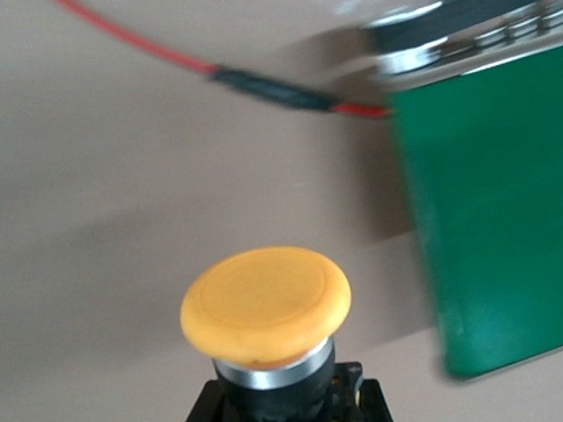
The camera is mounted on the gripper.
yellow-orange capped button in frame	True.
